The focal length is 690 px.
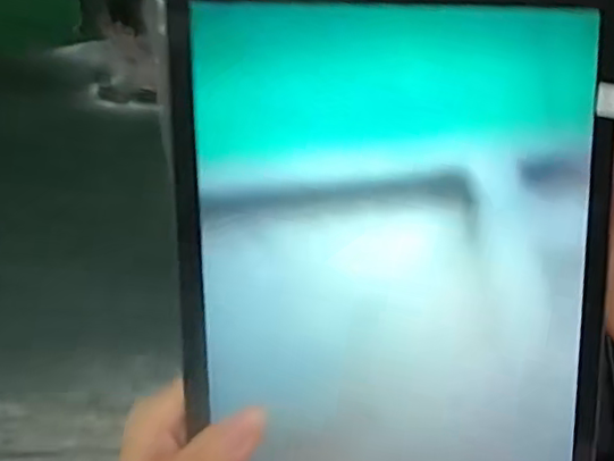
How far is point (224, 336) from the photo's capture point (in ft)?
0.910

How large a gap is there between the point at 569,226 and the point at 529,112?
0.046 m

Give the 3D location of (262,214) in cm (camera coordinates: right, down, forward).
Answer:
(-1.5, -0.6, 26.4)

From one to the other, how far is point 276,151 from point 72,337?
34.9 centimetres

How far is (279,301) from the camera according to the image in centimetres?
27.3

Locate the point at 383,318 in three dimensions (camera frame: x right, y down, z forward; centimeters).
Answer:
(3.1, 3.5, 27.0)

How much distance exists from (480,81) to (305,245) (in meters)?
0.090

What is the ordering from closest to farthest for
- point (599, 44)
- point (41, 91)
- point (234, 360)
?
point (599, 44) < point (234, 360) < point (41, 91)

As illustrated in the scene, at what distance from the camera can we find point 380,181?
26.2 cm

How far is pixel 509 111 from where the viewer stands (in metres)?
0.250

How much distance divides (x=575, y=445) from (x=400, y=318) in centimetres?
9.3

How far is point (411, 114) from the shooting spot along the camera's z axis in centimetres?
25.6

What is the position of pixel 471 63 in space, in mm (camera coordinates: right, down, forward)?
(61, -62, 249)

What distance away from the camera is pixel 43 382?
0.539 meters

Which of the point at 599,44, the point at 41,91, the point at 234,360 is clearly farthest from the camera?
the point at 41,91

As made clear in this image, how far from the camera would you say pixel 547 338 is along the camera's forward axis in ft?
0.861

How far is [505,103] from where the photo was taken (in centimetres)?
25.0

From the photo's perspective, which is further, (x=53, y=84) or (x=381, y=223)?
(x=53, y=84)

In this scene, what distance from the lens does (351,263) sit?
0.879 ft

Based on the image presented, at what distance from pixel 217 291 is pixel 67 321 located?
1.028 ft

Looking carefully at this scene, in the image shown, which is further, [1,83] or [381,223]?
[1,83]
